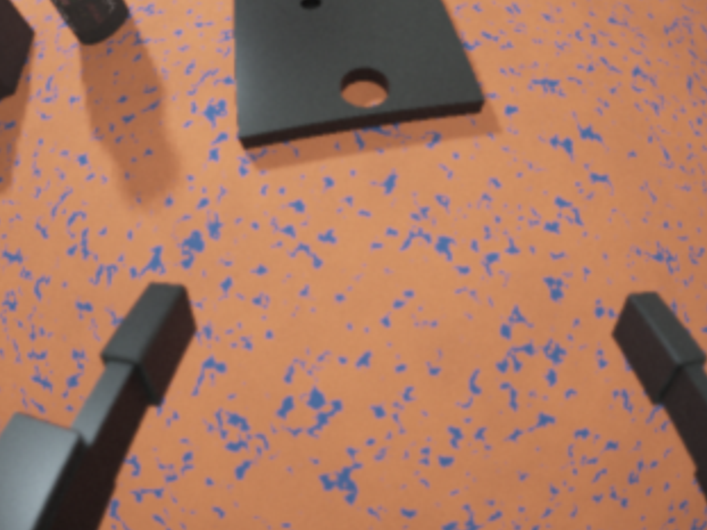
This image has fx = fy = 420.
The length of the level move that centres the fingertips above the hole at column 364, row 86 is 13 cm.
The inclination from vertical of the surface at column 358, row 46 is 90°.
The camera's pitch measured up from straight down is 13°.
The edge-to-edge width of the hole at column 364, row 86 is 3 cm.
